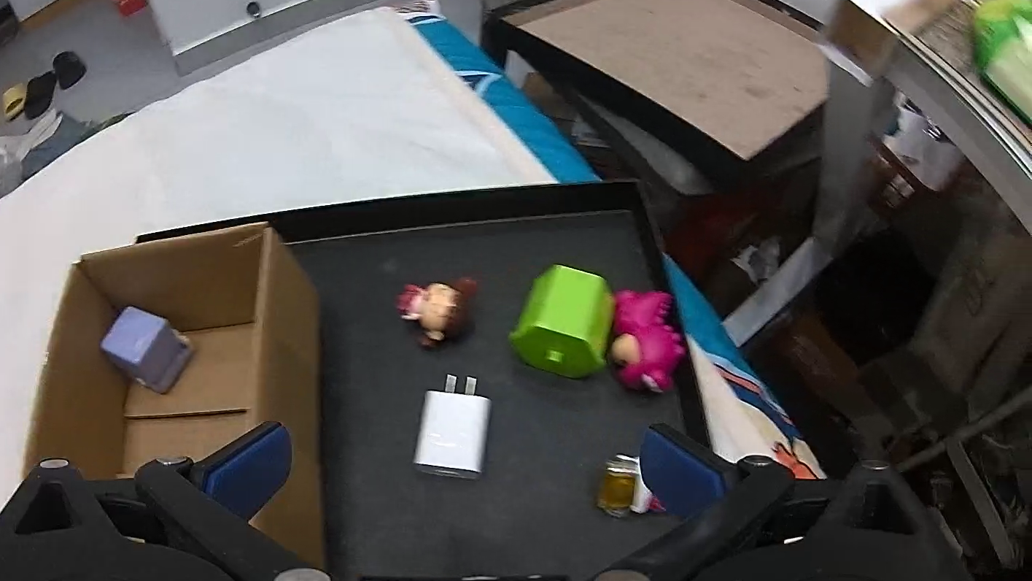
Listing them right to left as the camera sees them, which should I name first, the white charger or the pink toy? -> the pink toy
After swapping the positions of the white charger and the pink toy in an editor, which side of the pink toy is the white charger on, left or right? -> right
